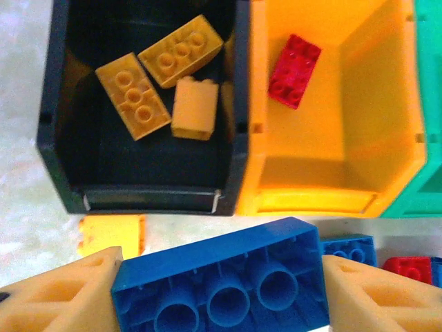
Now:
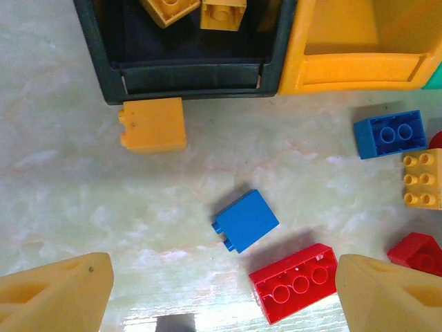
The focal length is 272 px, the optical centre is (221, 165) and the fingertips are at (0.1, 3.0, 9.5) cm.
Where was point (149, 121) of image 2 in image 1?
[106, 236]
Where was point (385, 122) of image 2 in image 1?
[338, 247]
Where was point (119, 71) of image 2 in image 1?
[79, 193]
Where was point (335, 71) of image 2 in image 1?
[289, 200]
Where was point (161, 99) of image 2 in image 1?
[120, 216]
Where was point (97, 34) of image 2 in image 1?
[55, 162]
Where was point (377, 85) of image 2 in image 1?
[332, 214]
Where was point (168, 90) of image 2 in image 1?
[128, 207]
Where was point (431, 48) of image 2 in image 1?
[382, 190]
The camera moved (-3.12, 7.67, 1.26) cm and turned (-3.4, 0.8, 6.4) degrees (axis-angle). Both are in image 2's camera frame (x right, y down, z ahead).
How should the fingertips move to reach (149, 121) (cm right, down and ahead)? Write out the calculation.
In image 1: (106, 236)
Lens distortion: small
Without the rotation = (106, 236) rotated by (3.4, -0.8, -6.4) degrees = (111, 232)
Parallax in y = 232 − 121 = 111 px
Pixels from centre = 232 − 165 = 67 px
Depth = (focal length × move down − pixels from centre × move ahead) / parallax = (272 × 7.67 − 67 × 1.26) / 111 = (2086.24 − 84.42) / 111 = 2001.82 / 111 = 18.0 cm
Right of the camera = (x − centre x) × depth / focal length = (149 − 221) × 18.0 / 272 = -4.8 cm
Down from the camera = (y − centre y) × depth / focal length = (121 − 165) × 18.0 / 272 = -2.9 cm
Offset = (right, down, depth) − fingertips = (-4.8, -2.9, 18.0) − (0.1, 3.0, 9.5) = (-4.9, -5.9, 8.5) cm
Between the fingers? no
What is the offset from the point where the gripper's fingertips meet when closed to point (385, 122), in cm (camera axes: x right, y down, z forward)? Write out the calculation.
In image 1: (338, 247)
Lens distortion: small
Without the rotation = (338, 247) rotated by (3.4, -0.8, -6.4) degrees = (339, 216)
Parallax in y = 216 − 122 = 94 px
Pixels from centre = 216 − 165 = 51 px
Depth = (focal length × move down − pixels from centre × move ahead) / parallax = (272 × 7.67 − 51 × 1.26) / 94 = (2086.24 − 64.26) / 94 = 2021.98 / 94 = 21.5 cm
Right of the camera ≈ 13.1 cm
Down from the camera ≈ -3.4 cm
Offset = (right, down, depth) − fingertips = (13.1, -3.4, 21.5) − (0.1, 3.0, 9.5) = (13.0, -6.4, 12.0) cm
Between the fingers? no
